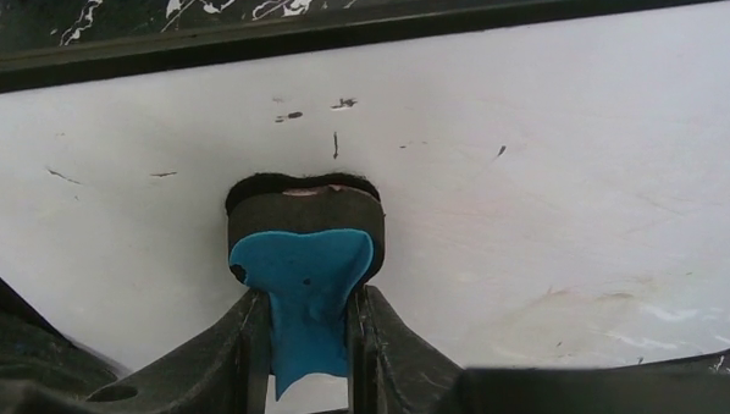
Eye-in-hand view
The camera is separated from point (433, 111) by 12 cm.
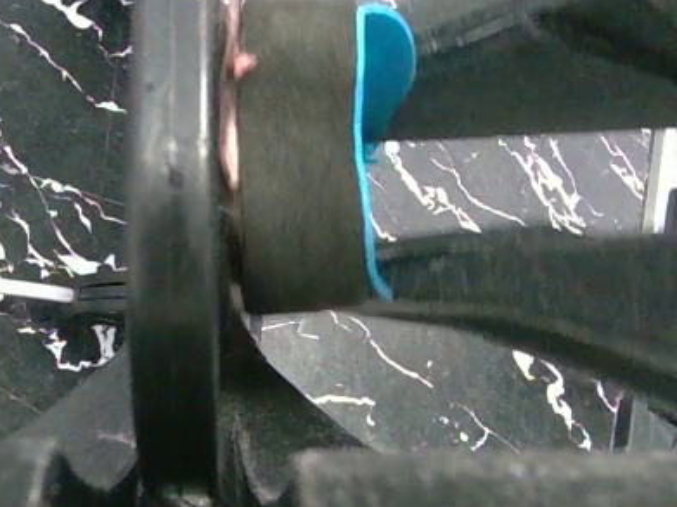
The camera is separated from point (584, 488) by 4 cm.
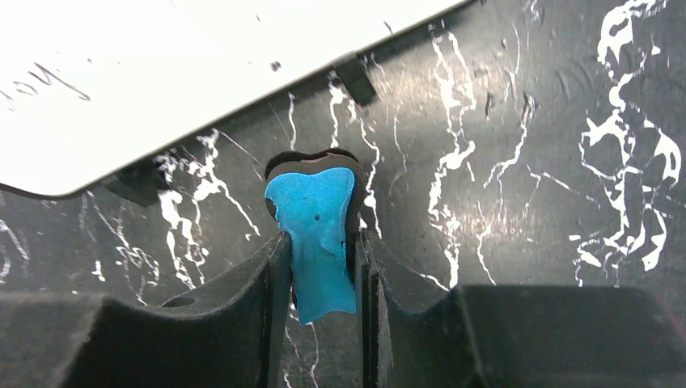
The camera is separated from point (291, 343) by 25 cm.
